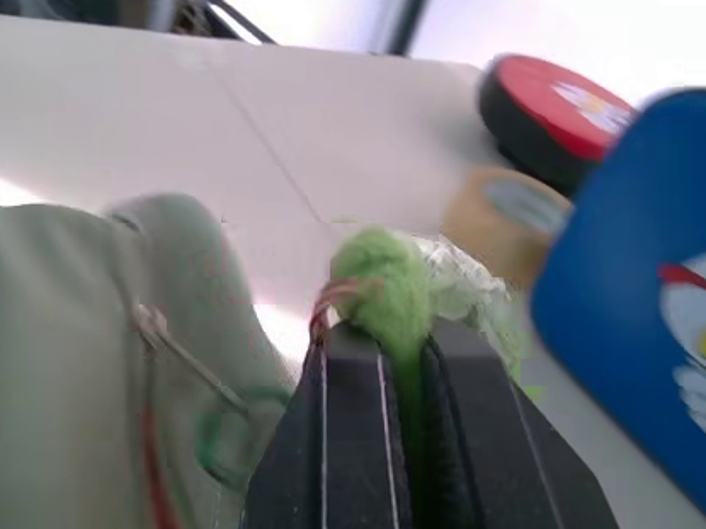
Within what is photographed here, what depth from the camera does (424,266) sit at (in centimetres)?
9.7

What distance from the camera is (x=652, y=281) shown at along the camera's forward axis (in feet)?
1.201

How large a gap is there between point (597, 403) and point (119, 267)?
1.102ft

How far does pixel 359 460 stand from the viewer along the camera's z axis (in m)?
0.063

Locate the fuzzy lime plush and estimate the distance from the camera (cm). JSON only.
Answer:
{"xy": [385, 283], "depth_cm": 9.1}

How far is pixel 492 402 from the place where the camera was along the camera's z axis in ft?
0.232

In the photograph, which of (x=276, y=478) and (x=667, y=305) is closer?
(x=276, y=478)

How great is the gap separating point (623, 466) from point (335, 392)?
0.357 m

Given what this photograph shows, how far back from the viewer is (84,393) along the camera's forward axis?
13.0cm

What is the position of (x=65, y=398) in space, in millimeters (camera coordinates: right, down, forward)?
(-56, 26, 128)

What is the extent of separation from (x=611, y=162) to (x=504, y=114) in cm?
25.7

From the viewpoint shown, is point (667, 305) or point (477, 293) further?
point (667, 305)

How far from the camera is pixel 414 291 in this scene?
90 millimetres

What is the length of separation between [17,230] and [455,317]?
0.363 feet

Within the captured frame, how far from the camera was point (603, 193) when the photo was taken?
0.385m

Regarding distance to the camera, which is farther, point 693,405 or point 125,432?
point 693,405

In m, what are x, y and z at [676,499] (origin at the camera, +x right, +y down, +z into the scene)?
(0.177, 0.129, 0.369)

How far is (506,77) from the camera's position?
661 mm

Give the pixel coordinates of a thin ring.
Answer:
[232,432]
